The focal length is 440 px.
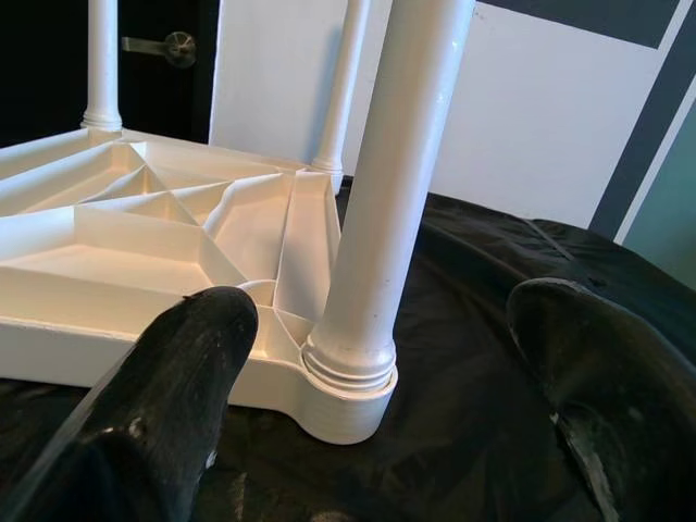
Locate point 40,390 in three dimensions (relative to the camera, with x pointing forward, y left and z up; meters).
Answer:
(0.226, 0.160, -0.073)

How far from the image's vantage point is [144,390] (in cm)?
6.0

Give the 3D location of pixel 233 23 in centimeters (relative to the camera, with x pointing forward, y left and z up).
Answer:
(74.3, 19.5, 38.8)

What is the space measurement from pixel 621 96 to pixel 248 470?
35.06 inches

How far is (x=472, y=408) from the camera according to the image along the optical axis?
281 millimetres

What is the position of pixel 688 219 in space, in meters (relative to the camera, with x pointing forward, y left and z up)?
(0.880, -0.693, 0.065)

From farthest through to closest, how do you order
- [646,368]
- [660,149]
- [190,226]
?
1. [660,149]
2. [190,226]
3. [646,368]

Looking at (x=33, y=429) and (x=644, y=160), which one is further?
(x=644, y=160)

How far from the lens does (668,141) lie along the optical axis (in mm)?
822

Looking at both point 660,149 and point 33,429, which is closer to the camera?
point 33,429

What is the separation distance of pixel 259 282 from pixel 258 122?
56.7 cm

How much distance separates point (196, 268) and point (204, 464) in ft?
1.035

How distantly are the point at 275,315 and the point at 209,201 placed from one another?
0.840 feet

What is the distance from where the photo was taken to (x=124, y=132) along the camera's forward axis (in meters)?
0.640

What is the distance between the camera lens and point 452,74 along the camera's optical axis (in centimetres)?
17.9

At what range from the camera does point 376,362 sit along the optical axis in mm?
224

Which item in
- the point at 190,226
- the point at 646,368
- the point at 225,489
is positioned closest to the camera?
the point at 646,368

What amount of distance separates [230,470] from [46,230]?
0.257m

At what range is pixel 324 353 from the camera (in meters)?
0.226

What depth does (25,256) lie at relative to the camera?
13.00 inches

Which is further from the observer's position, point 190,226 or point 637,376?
point 190,226

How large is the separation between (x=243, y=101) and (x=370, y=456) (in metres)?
0.702

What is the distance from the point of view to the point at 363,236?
0.204 m
